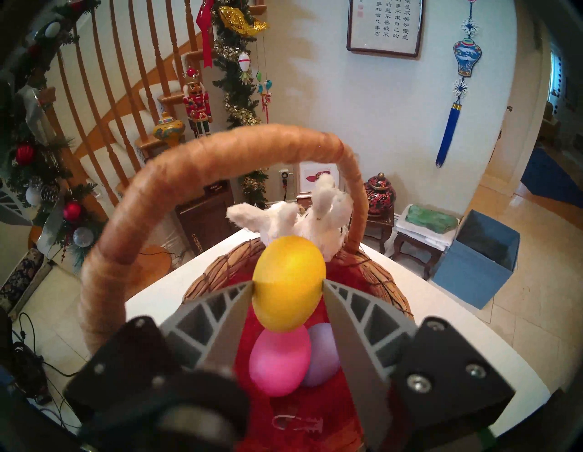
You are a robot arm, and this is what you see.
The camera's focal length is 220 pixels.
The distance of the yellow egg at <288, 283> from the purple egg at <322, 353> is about 3 inches.
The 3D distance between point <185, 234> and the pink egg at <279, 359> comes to 43 inches.
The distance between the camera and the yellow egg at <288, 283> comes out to 5 inches.
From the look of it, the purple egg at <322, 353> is 6 inches from the camera.
